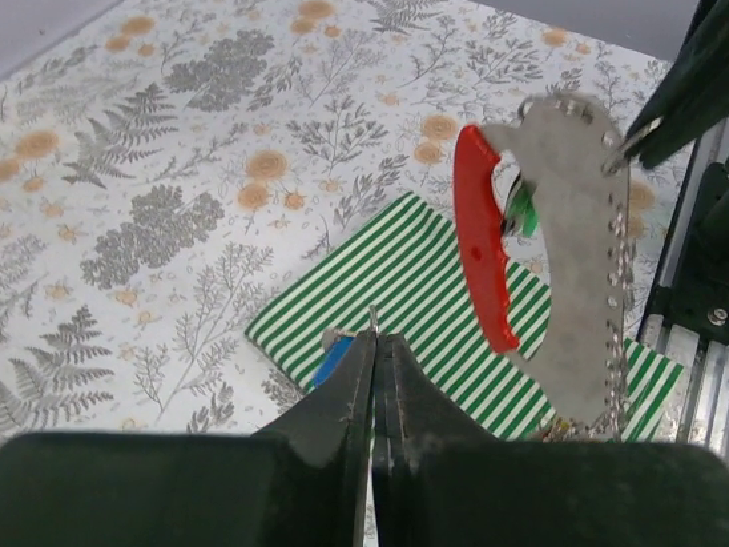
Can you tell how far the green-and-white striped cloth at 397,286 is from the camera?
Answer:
42.2 cm.
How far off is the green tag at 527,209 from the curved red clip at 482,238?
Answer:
4.3 cm.
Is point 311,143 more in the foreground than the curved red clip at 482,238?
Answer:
No.
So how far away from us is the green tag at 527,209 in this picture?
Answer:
19.4 cm.
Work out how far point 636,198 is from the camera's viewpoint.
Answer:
48.4 cm.
